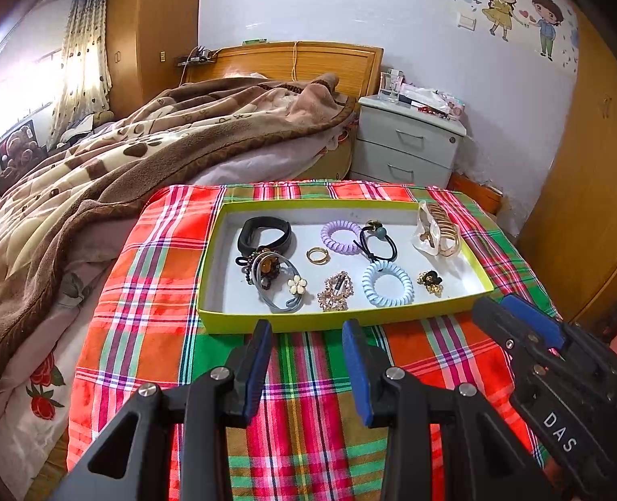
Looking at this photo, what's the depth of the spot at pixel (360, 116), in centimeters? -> 79.6 centimeters
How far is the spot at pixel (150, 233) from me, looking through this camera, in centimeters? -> 26.9 centimeters
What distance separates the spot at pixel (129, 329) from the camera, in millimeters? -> 174 millimeters
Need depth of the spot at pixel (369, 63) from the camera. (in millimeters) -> 932 millimeters
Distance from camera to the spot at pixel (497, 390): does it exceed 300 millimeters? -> No
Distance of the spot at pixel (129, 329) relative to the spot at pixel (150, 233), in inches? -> 5.5 inches
